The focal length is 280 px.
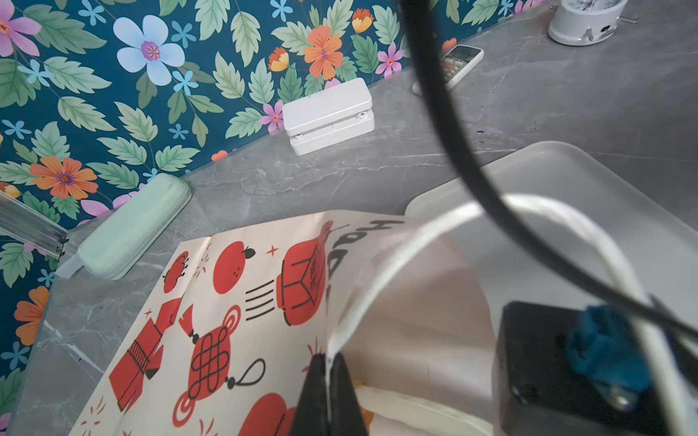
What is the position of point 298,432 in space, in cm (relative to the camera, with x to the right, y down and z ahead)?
(-1.2, 4.6, 6.3)

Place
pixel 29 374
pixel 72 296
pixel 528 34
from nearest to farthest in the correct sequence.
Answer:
pixel 29 374 < pixel 72 296 < pixel 528 34

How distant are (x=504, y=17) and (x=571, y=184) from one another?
0.428 metres

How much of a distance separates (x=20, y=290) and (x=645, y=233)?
2.787 ft

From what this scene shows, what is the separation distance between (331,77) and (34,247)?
622 mm

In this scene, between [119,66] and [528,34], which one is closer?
[119,66]

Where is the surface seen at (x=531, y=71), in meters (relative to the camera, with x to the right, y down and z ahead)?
(0.286, -0.216, 0.454)

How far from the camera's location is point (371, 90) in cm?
52.0

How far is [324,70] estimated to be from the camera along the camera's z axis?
505 millimetres

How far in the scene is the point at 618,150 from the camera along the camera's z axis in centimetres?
34.7

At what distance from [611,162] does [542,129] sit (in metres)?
0.081

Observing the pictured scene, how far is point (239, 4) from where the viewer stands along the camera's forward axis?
15.44 inches

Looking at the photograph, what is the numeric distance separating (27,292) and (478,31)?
94.7cm

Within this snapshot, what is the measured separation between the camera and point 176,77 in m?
0.417

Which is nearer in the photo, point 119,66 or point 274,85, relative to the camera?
point 119,66

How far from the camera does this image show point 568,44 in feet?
1.535

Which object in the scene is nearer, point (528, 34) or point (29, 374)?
point (29, 374)

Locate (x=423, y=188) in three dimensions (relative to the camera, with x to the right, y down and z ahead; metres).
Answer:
(0.096, -0.036, 0.373)

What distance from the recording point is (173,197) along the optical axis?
1.367 feet

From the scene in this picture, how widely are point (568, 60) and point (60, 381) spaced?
82.2 cm

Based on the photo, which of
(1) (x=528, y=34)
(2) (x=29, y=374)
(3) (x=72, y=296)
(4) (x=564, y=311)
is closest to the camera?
(4) (x=564, y=311)

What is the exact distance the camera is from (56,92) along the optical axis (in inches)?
14.46

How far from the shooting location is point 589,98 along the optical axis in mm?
401
